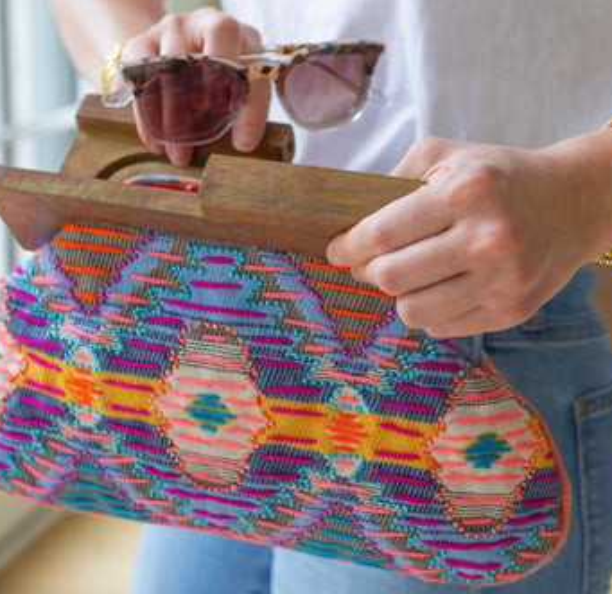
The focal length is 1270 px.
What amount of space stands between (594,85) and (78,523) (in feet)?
6.50

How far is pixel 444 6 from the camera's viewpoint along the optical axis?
0.81 m

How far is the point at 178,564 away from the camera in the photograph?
3.27 feet

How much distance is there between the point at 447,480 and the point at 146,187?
234mm

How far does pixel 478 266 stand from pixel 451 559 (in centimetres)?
20

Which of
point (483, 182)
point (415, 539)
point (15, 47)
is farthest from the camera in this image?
point (15, 47)

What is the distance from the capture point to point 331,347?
70cm

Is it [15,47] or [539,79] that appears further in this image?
[15,47]

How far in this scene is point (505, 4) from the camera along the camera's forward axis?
80 centimetres

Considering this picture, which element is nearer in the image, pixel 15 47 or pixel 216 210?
pixel 216 210

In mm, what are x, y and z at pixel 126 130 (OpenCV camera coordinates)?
(-114, -106, 807)

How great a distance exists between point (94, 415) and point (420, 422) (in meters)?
0.20

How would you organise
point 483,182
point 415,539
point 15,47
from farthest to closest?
point 15,47 → point 415,539 → point 483,182

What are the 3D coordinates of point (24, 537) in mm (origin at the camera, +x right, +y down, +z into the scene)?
(-543, 463, 2447)

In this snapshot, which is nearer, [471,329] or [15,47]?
[471,329]

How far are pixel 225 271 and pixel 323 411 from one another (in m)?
0.10

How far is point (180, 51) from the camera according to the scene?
799mm

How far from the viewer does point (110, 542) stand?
2501mm

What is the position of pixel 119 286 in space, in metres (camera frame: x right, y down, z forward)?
(-0.11, -0.01, 0.72)

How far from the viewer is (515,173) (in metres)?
0.62

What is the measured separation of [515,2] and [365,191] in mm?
235

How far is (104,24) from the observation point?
37.4 inches

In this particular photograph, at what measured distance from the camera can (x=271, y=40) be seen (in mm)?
932
